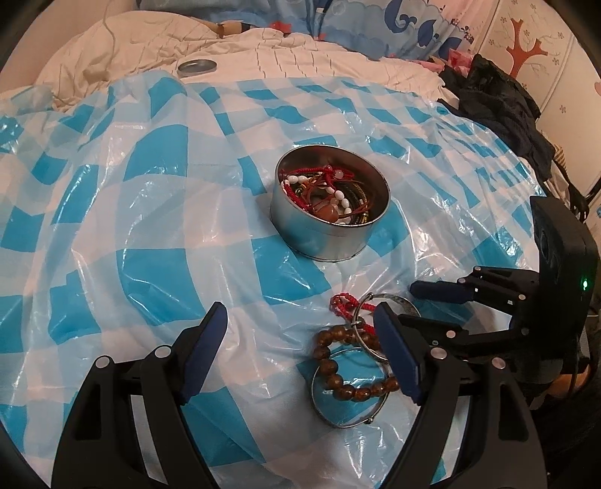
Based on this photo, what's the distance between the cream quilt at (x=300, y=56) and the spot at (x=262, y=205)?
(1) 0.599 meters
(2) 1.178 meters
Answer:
1
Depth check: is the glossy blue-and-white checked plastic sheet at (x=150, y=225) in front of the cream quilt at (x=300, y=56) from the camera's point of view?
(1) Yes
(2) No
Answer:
1
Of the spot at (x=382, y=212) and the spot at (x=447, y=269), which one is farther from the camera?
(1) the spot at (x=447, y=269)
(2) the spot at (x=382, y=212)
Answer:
1
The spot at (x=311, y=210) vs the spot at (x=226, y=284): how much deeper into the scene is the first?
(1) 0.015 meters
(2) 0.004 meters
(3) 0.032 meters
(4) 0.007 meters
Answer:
3
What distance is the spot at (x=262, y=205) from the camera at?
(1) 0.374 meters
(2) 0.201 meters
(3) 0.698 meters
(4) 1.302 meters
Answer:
2
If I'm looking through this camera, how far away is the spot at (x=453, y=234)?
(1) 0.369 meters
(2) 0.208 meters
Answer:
2
